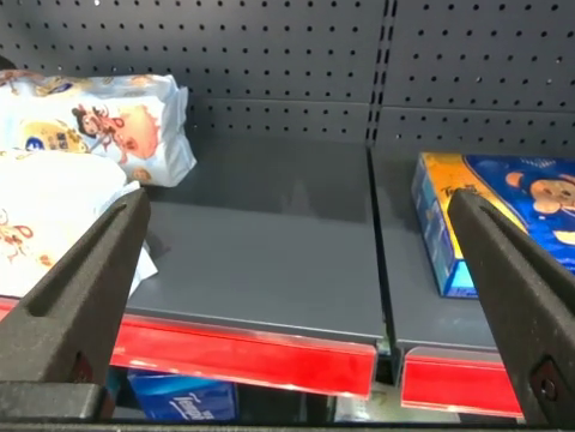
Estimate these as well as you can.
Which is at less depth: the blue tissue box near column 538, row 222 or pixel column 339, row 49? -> the blue tissue box near column 538, row 222
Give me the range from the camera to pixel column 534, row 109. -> about 48.0 centimetres
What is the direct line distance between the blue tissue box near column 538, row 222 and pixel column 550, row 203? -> about 3.4 centimetres
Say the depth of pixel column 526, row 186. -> about 35.7 centimetres
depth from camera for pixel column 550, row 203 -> about 34.1 centimetres
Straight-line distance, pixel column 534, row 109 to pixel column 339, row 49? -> about 24.4 centimetres
